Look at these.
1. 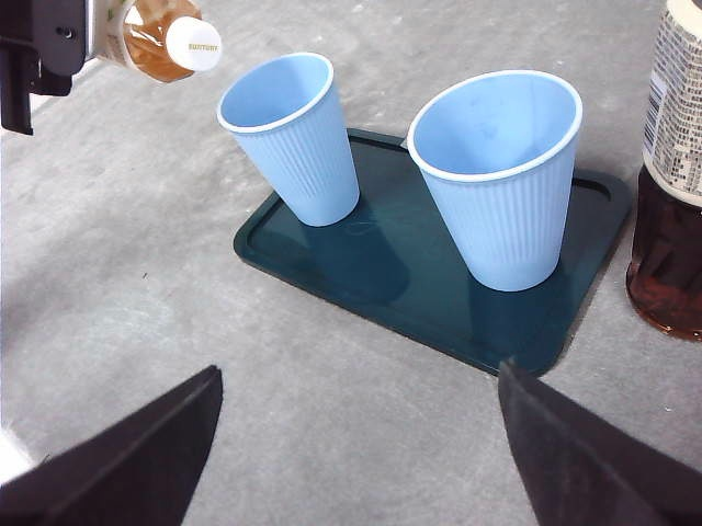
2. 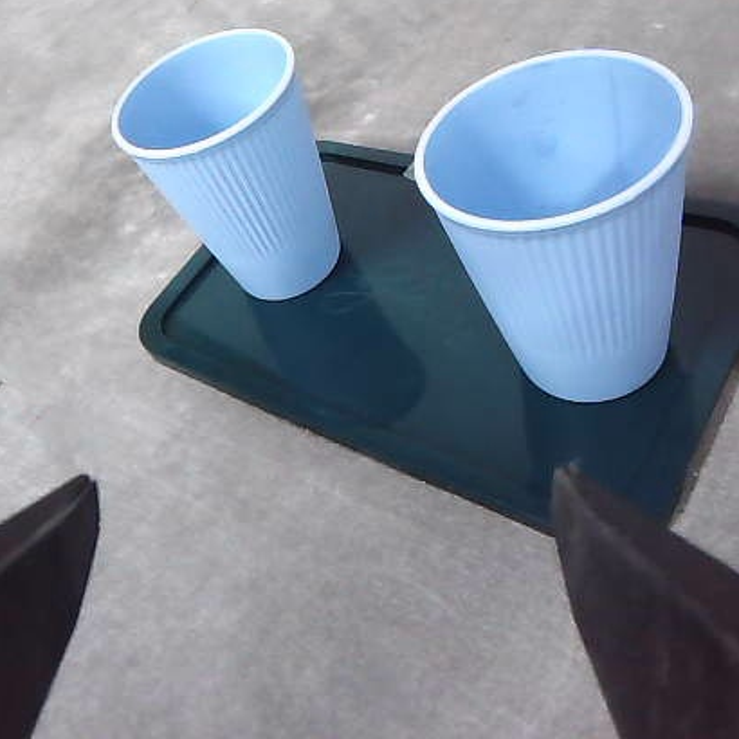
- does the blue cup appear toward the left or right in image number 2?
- Right
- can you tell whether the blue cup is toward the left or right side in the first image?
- Right
